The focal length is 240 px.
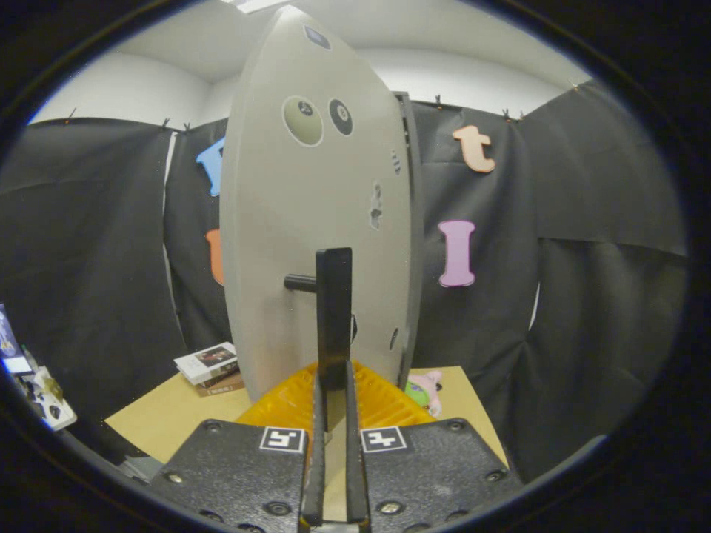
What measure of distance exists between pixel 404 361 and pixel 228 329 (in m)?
0.892

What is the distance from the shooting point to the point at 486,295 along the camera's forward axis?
3.135 feet

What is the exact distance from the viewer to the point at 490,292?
3.123 feet

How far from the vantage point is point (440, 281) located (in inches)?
38.14

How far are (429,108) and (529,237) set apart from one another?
0.873m

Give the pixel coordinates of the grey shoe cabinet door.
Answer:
[309,222]

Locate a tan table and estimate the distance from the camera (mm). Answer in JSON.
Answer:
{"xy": [168, 418], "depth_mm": 411}

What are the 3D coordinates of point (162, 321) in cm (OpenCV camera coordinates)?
(-98.8, 33.2, 90.2)

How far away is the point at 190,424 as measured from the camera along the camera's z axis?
16.89 inches

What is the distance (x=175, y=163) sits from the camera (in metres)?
0.946

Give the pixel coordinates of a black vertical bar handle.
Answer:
(333, 311)

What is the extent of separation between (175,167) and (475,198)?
1.570 metres

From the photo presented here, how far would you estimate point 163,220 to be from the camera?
0.944 meters

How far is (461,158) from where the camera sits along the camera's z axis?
912 millimetres

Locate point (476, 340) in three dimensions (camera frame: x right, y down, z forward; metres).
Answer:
(0.587, 0.399, 0.980)

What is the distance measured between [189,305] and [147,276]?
0.293 meters

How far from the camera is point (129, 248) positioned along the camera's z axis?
749 mm
